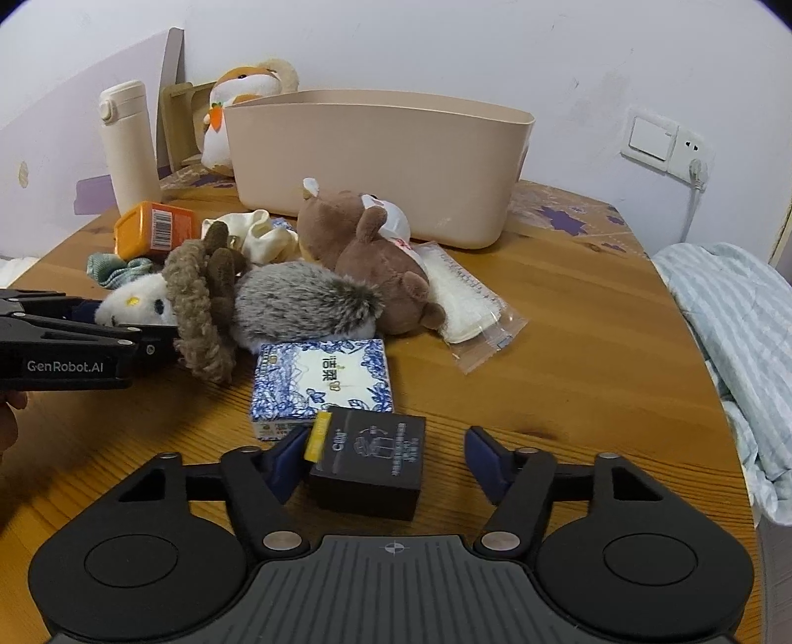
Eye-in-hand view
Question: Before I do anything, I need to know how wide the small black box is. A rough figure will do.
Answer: Approx. 37 millimeters

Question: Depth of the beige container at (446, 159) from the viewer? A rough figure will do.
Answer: Approx. 249 millimeters

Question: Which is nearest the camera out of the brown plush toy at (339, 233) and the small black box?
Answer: The small black box

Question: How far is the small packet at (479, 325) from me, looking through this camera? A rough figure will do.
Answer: Approx. 213 millimeters

